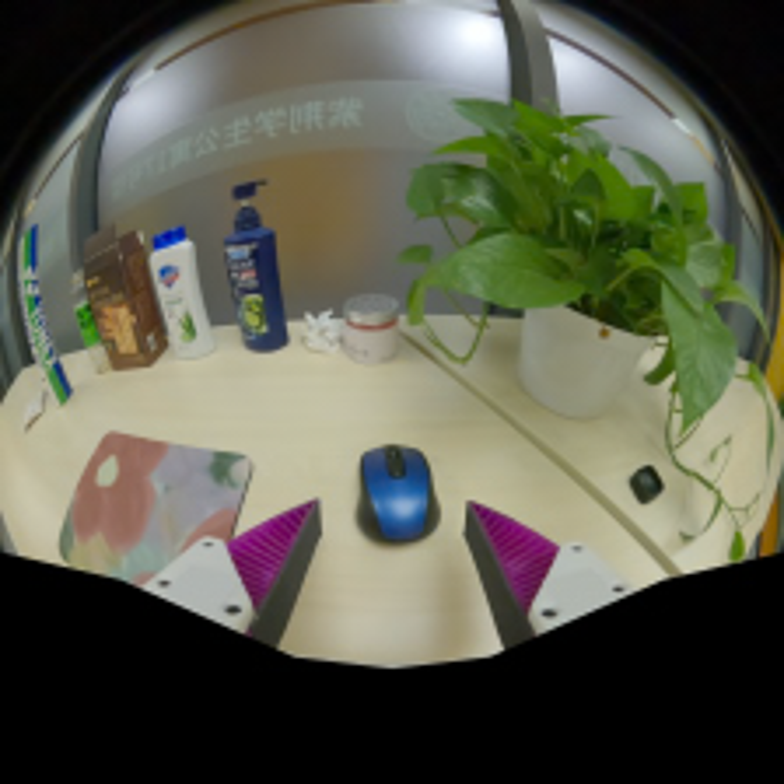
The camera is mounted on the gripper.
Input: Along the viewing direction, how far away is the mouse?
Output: 20.2 cm
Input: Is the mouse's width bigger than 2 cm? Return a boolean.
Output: true
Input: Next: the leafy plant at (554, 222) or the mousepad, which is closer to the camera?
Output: the mousepad
